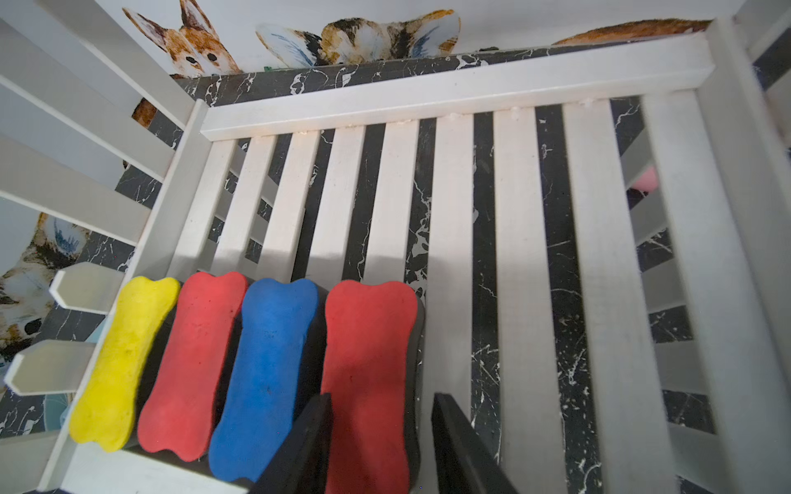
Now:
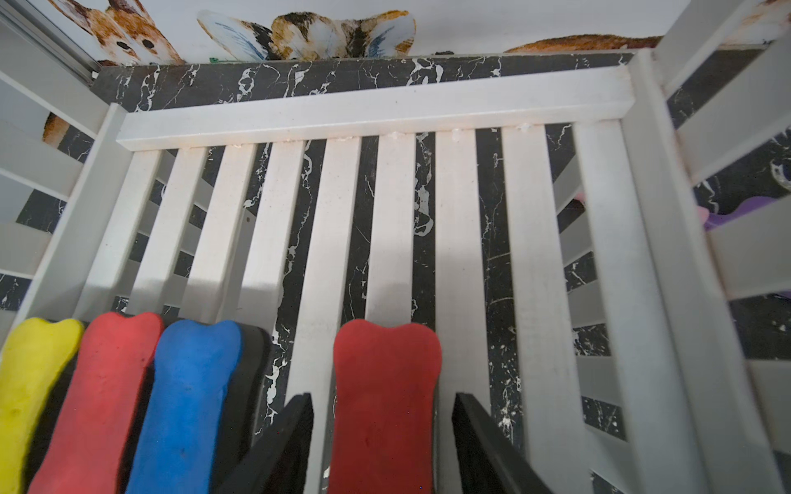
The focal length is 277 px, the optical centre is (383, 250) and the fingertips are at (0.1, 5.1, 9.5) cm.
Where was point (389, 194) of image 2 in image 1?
[448, 171]
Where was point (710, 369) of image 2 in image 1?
out of view
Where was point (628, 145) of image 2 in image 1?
[705, 115]
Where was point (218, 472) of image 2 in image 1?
[298, 406]
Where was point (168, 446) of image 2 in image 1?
[256, 384]
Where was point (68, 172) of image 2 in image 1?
[165, 157]
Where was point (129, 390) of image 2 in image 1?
[221, 337]
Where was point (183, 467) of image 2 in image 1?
[269, 402]
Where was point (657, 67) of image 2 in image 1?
[740, 31]
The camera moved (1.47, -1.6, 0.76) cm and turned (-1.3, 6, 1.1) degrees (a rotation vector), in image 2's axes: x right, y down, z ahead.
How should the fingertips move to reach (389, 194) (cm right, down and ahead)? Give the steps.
In image 1: (448, 171)
Lens distortion: small
With the camera's turn undone = (448, 171) rotated by (1.3, -6, -1.1) degrees = (417, 165)
Shift in y = 165 - 194 = -29 px
Pixels from centre = 165 - 250 = -85 px
Depth = (focal length * move down - pixels from centre * move ahead) / shift = (277 * (-1.6) - (-85) * 0.76) / (-29) = (-443.2 - (-64.6)) / (-29) = -378.6 / (-29) = 13.1 cm
Right of the camera ≈ 0.3 cm
Down from the camera ≈ -2.4 cm
Offset = (right, down, depth) - fingertips = (0.3, -2.4, 13.1) - (0.1, 5.1, 9.5) = (0.2, -7.5, 3.6) cm
Between the fingers? no
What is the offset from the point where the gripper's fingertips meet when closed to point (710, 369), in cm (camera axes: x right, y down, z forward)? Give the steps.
In image 1: out of view, so can't triangulate
Depth ≈ 8.7 cm
Right of the camera ≈ 10.3 cm
Down from the camera ≈ 3.5 cm
Offset = (right, down, depth) - fingertips = (10.3, 3.5, 8.7) - (0.1, 5.1, 9.5) = (10.2, -1.6, -0.8) cm
Between the fingers? no
